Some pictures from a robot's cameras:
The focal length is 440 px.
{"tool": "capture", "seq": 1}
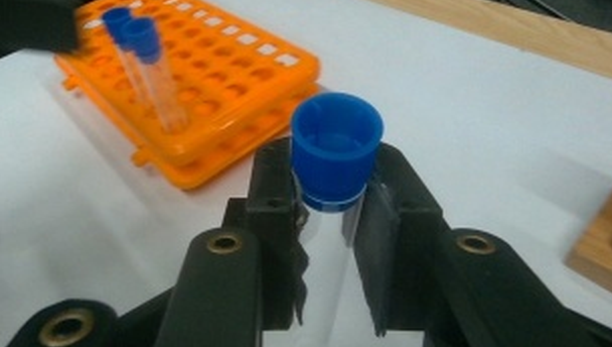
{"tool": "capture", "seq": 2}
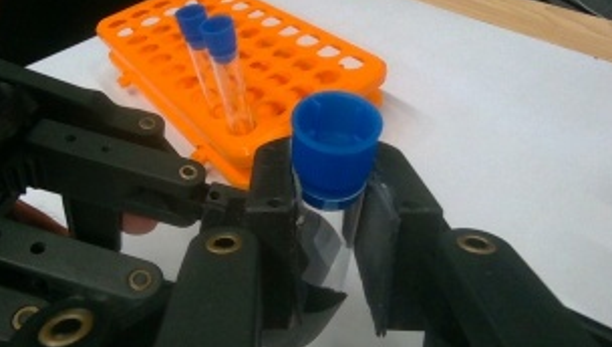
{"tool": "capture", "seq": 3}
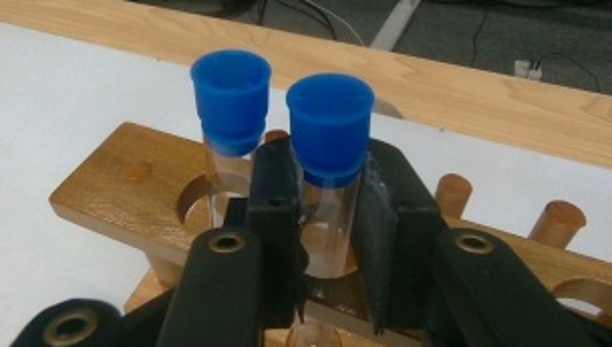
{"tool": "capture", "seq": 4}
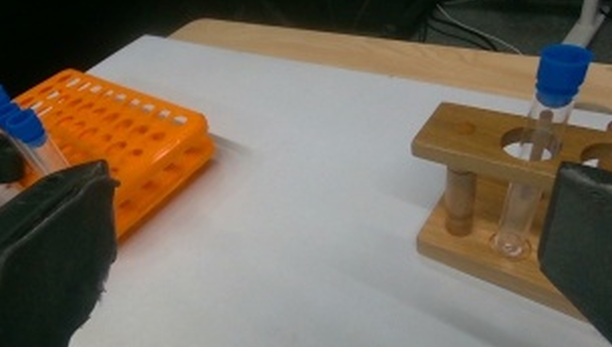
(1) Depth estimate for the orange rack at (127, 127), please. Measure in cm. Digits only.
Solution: 34.6
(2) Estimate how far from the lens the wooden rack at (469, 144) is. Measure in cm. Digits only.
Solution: 19.4
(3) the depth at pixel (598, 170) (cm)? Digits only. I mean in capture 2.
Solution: 26.7
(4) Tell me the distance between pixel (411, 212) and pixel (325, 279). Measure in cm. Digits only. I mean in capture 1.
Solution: 3.2
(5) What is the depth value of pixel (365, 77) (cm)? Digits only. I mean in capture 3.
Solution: 32.4
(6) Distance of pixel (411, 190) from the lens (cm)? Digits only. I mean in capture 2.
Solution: 8.1
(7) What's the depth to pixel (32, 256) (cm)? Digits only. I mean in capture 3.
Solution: 20.2
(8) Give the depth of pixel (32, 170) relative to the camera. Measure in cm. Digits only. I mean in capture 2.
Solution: 12.2
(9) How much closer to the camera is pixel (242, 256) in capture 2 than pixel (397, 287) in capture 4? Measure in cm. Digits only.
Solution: 18.2
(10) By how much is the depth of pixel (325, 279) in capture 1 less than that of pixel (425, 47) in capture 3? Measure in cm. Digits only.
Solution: 131.4
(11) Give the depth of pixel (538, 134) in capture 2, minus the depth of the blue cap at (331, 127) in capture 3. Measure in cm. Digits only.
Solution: 22.7
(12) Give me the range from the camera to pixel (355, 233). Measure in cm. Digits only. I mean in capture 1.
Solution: 9.3
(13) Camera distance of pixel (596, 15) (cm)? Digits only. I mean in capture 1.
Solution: 148.8
